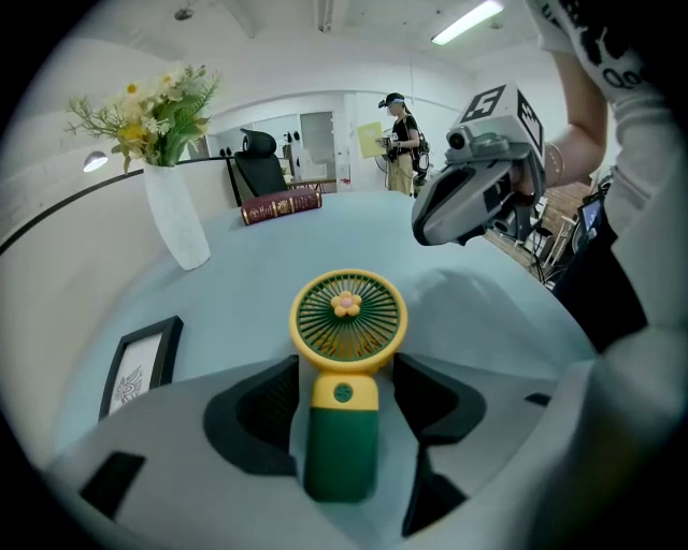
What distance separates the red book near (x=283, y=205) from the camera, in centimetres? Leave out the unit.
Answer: 40.1
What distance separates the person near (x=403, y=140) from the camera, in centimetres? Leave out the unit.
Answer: 122.6
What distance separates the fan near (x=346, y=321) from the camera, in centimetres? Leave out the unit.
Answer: 9.5
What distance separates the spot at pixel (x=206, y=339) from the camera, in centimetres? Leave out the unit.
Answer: 12.6
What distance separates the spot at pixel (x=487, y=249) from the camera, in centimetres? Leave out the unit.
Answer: 23.7
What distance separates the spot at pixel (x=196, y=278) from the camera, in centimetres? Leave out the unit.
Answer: 20.7
